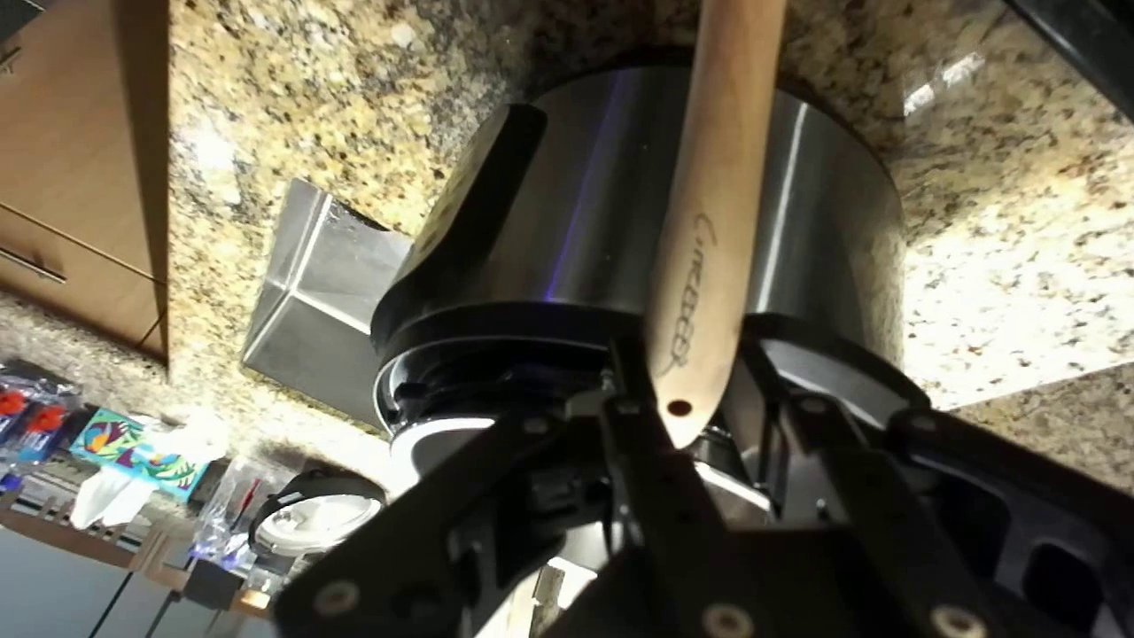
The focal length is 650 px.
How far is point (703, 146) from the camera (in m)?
0.151
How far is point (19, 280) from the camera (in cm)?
101.4
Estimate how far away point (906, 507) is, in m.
0.091
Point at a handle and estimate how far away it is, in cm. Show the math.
Location: (723, 176)
Endpoints: (666, 214), (755, 227)
Span in the image = sqrt((755 - 666)**2 + (227 - 214)**2) = 90 px
Actual span ~ 2.1 cm
Distance = focal length * actual span / span in the image = 650 * 2.1 / 90 = 15.2 cm
